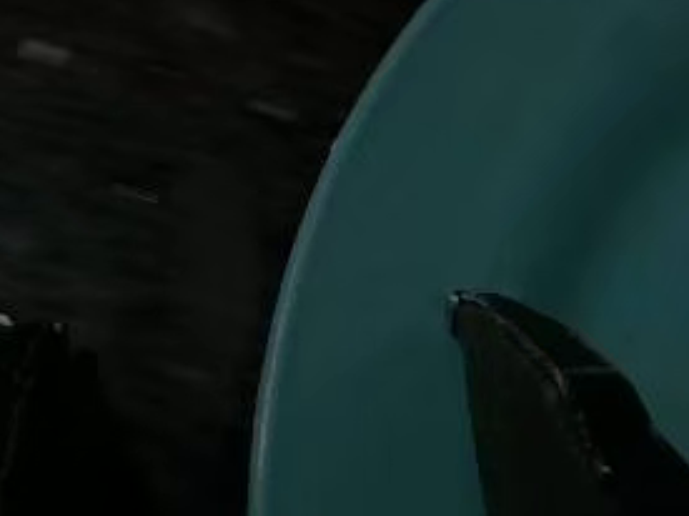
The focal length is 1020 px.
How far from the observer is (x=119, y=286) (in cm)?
12.2

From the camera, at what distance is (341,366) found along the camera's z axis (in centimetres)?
10.4

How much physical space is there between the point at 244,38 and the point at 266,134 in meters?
0.014

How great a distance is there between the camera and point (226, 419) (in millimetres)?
122

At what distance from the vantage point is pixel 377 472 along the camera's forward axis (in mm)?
104

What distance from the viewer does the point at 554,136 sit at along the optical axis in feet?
0.413

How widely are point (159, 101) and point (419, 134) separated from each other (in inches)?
1.44

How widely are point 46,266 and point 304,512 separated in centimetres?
4.5

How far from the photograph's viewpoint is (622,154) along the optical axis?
0.133 m

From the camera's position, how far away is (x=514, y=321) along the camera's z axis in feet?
0.353

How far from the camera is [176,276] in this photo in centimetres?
12.5

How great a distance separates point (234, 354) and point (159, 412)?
1.2 cm

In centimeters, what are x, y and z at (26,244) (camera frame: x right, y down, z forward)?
(-3.9, -0.2, 12.0)

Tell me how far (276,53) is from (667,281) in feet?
0.190

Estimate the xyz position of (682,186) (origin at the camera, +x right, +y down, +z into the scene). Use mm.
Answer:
(42, -9, 137)

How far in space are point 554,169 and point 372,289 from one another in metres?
0.031

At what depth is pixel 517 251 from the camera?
122 millimetres

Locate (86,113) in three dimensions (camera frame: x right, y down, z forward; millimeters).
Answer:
(-34, -19, 127)
